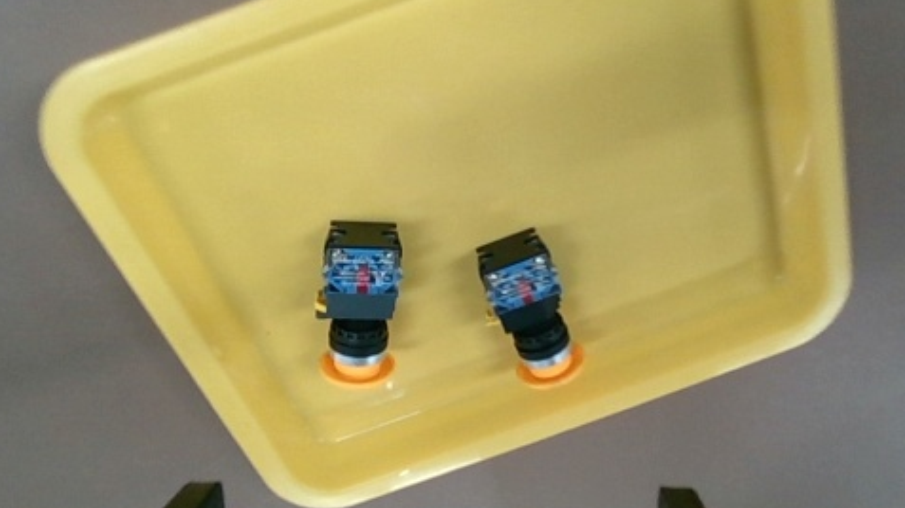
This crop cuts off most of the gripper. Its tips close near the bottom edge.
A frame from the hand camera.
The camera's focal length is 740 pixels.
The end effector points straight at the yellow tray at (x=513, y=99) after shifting 0.020m to the right and 0.102m up.
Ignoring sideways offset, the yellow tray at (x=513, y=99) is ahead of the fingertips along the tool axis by 0.193m.
